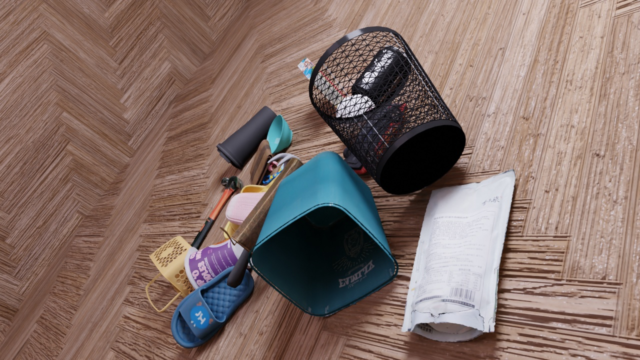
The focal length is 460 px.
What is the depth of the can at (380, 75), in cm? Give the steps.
Edges: (402, 52), (368, 97)
Real size parallel to the image plane ≈ 14.0 cm
Apparent size = sqrt((402 - 368)^2 + (97 - 52)^2) = 56 px
Distance = focal length * real size / apparent size = 460 * 14.0 / 56 = 115.0 cm
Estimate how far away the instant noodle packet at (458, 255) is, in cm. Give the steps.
Edges: (469, 183), (447, 341)
Real size parallel to the image plane ≈ 23.5 cm
Apparent size = sqrt((469 - 447)^2 + (341 - 183)^2) = 160 px
Distance = focal length * real size / apparent size = 460 * 23.5 / 160 = 67.6 cm
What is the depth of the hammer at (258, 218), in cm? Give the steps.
Edges: (291, 157), (226, 283)
Real size parallel to the image plane ≈ 30.3 cm
Apparent size = sqrt((291 - 226)^2 + (283 - 157)^2) = 142 px
Distance = focal length * real size / apparent size = 460 * 30.3 / 142 = 98.2 cm
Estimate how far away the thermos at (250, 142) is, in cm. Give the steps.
Edges: (274, 112), (226, 160)
Real size parallel to the image plane ≈ 22.2 cm
Apparent size = sqrt((274 - 226)^2 + (160 - 112)^2) = 68 px
Distance = focal length * real size / apparent size = 460 * 22.2 / 68 = 150.2 cm
